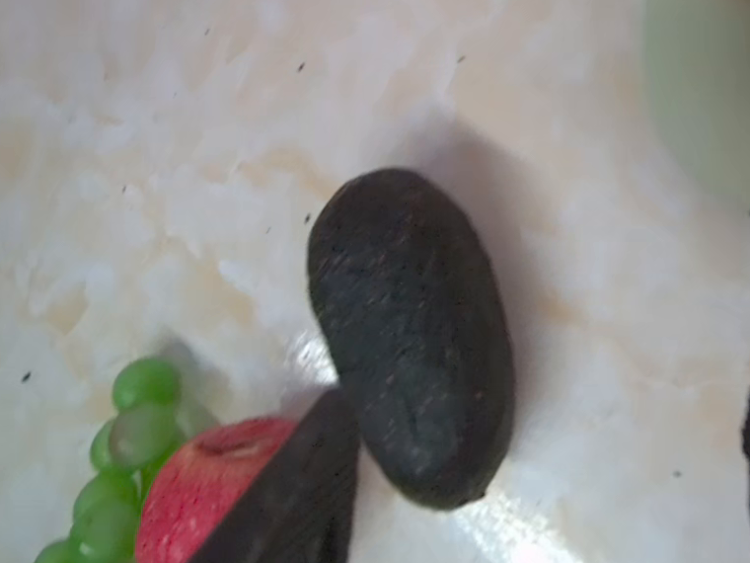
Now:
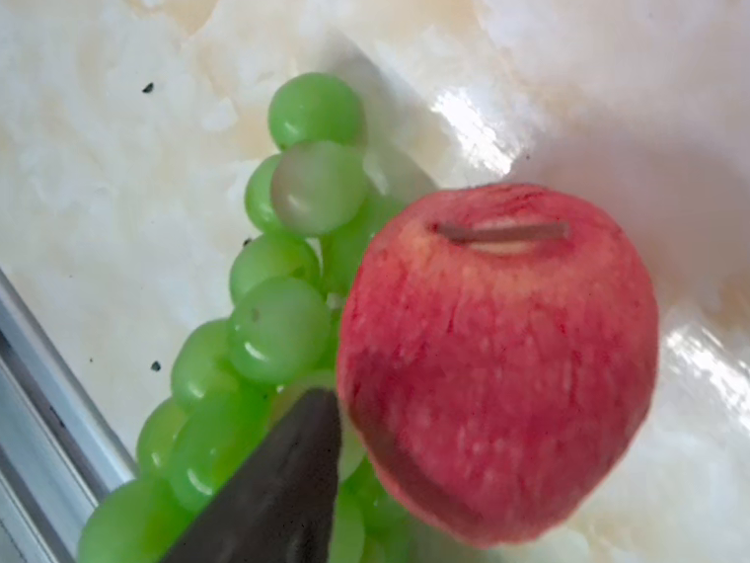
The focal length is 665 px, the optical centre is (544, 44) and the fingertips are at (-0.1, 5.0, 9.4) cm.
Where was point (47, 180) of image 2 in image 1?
out of view
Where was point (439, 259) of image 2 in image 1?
[198, 462]
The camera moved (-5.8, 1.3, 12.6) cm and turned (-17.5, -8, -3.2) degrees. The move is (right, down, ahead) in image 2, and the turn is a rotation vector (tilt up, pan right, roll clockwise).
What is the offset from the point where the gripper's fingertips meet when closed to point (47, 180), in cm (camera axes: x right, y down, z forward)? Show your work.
In image 1: out of view, so can't triangulate
Depth by eye ≈ 20.1 cm
Right of the camera ≈ -15.1 cm
Down from the camera ≈ 3.8 cm
From the fingertips = (right, down, depth) − fingertips = (-15.1, 3.8, 20.1) − (-0.1, 5.0, 9.4) = (-15.0, -1.2, 10.7) cm
Would the fingertips close on that exact spot? no
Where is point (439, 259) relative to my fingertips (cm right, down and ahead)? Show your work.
In image 1: (198, 462)
Lens distortion: small
With the camera's turn undone = (198, 462) rotated by (17.5, 8, 3.2) degrees = (328, 190)
Parallax in x = 328 − 439 = -111 px
Pixels from centre = 328 − 544 = -216 px
Depth = (focal length × move right − pixels from centre × move ahead) ÷ parallax = (665 × (-5.8) − (-216) × 12.6) ÷ (-111) = (-3857 − (-2721.6)) ÷ (-111) = -1135.4 ÷ (-111) = 10.2 cm
Right of the camera ≈ -1.6 cm
Down from the camera ≈ 3.1 cm
From the fingertips = (right, down, depth) − fingertips = (-1.6, 3.1, 10.2) − (-0.1, 5.0, 9.4) = (-1.5, -1.9, 0.8) cm
Would the fingertips close on that exact spot? no
